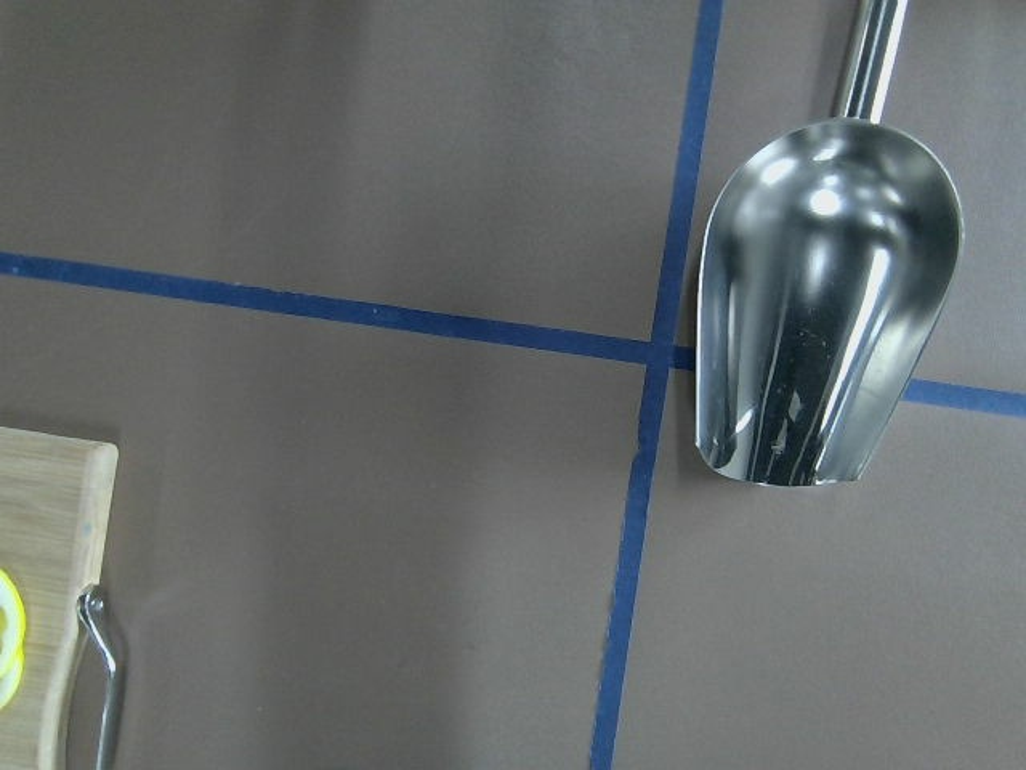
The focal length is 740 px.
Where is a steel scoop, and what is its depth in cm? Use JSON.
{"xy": [826, 307], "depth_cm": 29.2}
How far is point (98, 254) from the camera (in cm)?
32.9
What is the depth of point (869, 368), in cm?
29.5
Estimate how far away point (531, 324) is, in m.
0.325
